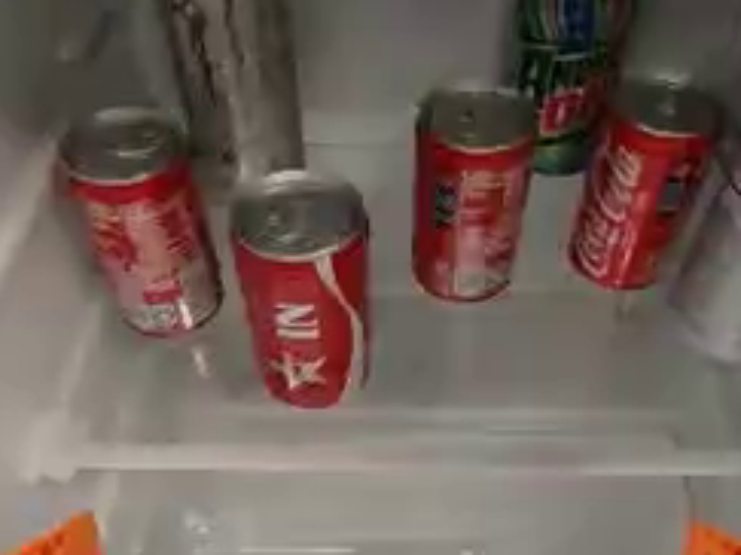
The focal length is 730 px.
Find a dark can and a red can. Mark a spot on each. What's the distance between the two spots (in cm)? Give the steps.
Dark can: pixel (474, 135), depth ~ 33.0 cm
Red can: pixel (297, 221), depth ~ 29.4 cm
Gap across the image ~ 8.9 cm
Depth gap = 33.0 - 29.4 = 3.6 cm
Straight-line distance = sqrt(gap across the image**2 + depth gap**2) = sqrt(8.9**2 + 3.6**2) = 9.6 cm
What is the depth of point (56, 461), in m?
0.343
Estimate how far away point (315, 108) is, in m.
0.499
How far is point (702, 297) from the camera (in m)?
0.362
